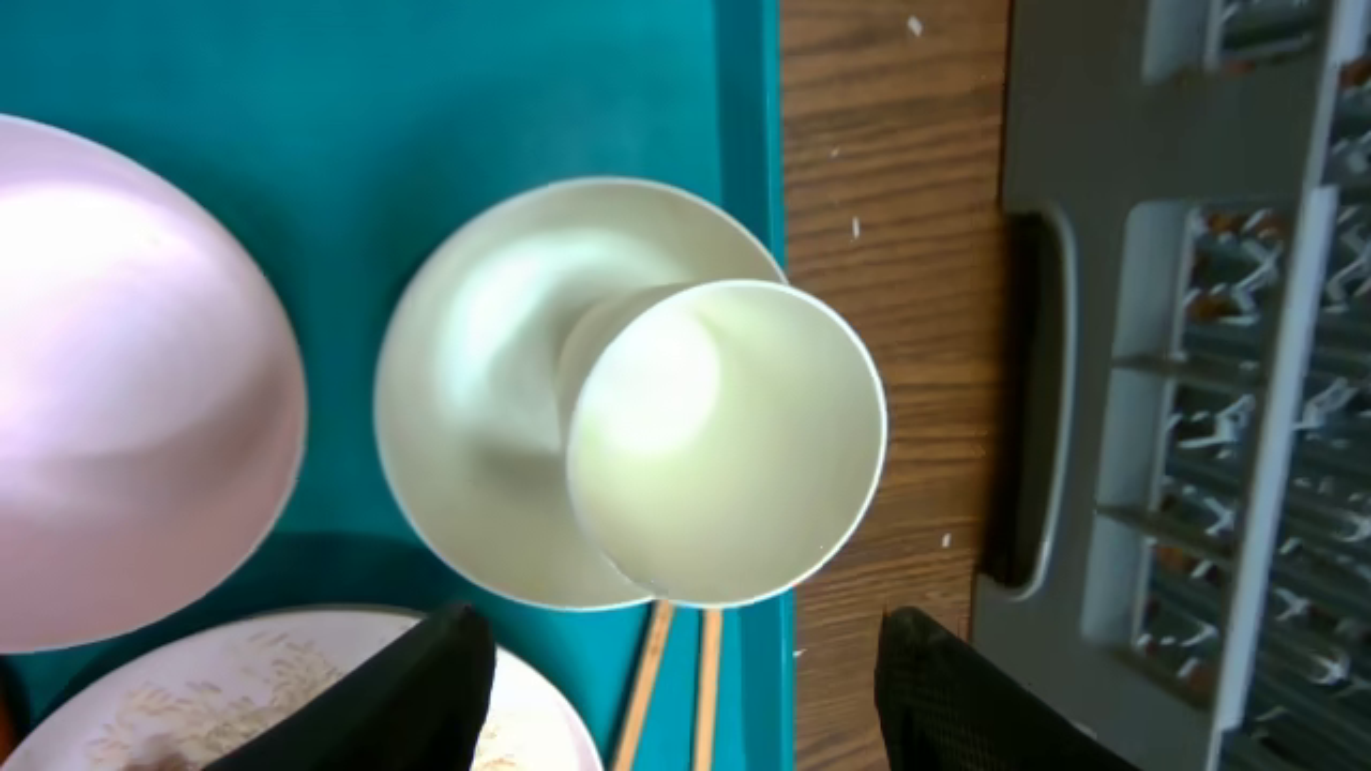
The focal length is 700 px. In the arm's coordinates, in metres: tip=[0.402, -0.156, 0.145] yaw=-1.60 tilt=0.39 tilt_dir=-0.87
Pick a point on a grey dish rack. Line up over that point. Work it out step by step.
Grey dish rack: pixel (1172, 600)
Going straight down, the gripper lands at: (561, 412)
Offset right in the picture ≈ 0.189 m
Offset up in the picture ≈ -0.059 m
Picture right, in the arm's axes = (cos(yaw), sin(yaw)) = (cos(-1.60), sin(-1.60)) = (-0.029, -1.000)
Picture up, in the arm's axes = (-sin(yaw), cos(yaw)) = (1.000, -0.029)
Move = offset right · picture right + offset up · picture up = 0.189 · (-0.029, -1.000) + (-0.059) · (1.000, -0.029) = (-0.064, -0.187) m
Goal = tip + move = (0.402, -0.156) + (-0.064, -0.187) = (0.338, -0.343) m
Length of the move = √((-0.064)² + (-0.187)²) = 0.198 m
Lined up to begin with (within 0.02 m)? 0.198 ≥ 0.02, so no
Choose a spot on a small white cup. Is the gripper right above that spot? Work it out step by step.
Small white cup: pixel (720, 397)
Going straight down, the gripper lands at: (561, 412)
Offset right in the picture ≈ 0.050 m
Offset up in the picture ≈ 0.004 m
Picture right, in the arm's axes = (cos(yaw), sin(yaw)) = (cos(-1.60), sin(-1.60)) = (-0.029, -1.000)
Picture up, in the arm's axes = (-sin(yaw), cos(yaw)) = (1.000, -0.029)
Move = offset right · picture right + offset up · picture up = 0.050 · (-0.029, -1.000) + 0.004 · (1.000, -0.029) = (0.003, -0.050) m
Goal = tip + move = (0.402, -0.156) + (0.003, -0.050) = (0.405, -0.206) m
Length of the move = √(0.003² + (-0.050)²) = 0.050 m
Lined up (within 0.02 m)? 0.050 ≥ 0.02, so no
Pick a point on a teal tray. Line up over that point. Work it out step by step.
Teal tray: pixel (345, 118)
Going straight down, the gripper lands at: (561, 412)
Offset right in the picture ≈ -0.058 m
Offset up in the picture ≈ 0.086 m
Picture right, in the arm's axes = (cos(yaw), sin(yaw)) = (cos(-1.60), sin(-1.60)) = (-0.029, -1.000)
Picture up, in the arm's axes = (-sin(yaw), cos(yaw)) = (1.000, -0.029)
Move = offset right · picture right + offset up · picture up = -0.058 · (-0.029, -1.000) + 0.086 · (1.000, -0.029) = (0.088, 0.056) m
Goal = tip + move = (0.402, -0.156) + (0.088, 0.056) = (0.490, -0.100) m
Length of the move = √(0.088² + 0.056²) = 0.104 m
Lined up to begin with (within 0.02 m)? 0.104 ≥ 0.02, so no
